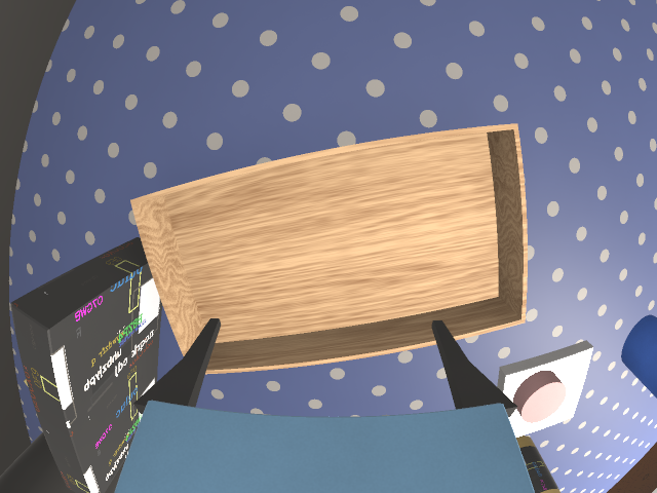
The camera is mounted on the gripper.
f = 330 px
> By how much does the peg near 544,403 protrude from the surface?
About 1.7 centimeters.
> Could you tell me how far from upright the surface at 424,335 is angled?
About 0°.
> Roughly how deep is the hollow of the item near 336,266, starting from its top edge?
About 3.5 centimeters.
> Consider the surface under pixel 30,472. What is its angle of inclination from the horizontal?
About 88°.
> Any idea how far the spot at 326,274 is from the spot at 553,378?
About 19.5 centimeters.
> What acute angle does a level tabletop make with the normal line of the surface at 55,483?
About 2°.
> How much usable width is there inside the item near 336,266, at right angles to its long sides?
About 11.0 centimeters.
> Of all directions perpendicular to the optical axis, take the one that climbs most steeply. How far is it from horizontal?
About 16°.
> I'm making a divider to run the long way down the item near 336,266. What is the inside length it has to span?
About 20.7 centimeters.
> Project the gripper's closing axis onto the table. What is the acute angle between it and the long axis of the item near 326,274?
About 12°.
